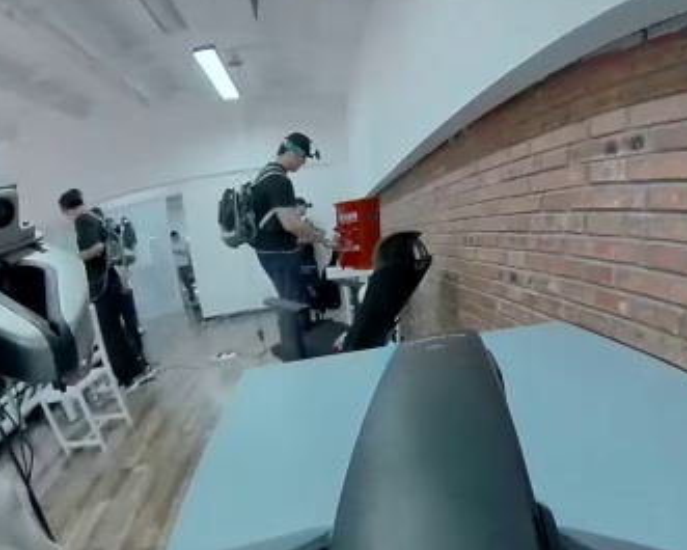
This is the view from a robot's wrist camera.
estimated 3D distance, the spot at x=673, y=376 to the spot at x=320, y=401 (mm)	614
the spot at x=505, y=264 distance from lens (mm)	1004
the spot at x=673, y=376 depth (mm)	320
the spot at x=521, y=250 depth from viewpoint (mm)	897
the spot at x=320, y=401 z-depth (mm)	468
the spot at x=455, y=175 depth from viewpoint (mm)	1392
